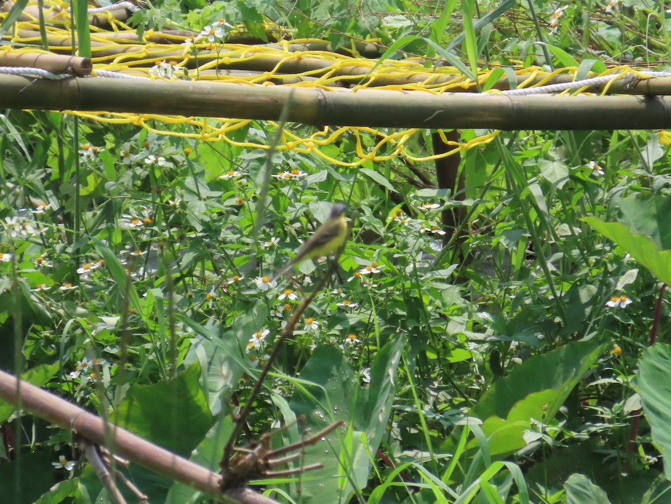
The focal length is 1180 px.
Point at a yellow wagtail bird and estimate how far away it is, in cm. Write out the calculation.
Position in the image: (321, 239)
Edge pixels: (271, 281), (345, 216)
Apparent size = √((345 − 271)² + (281 − 216)²) = 98 px
True size ≈ 15.5 cm
Depth = focal length × true size / apparent size = 1180 × 15.5 / 98 = 186.6 cm
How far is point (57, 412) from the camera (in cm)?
207.1
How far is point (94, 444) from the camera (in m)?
2.06
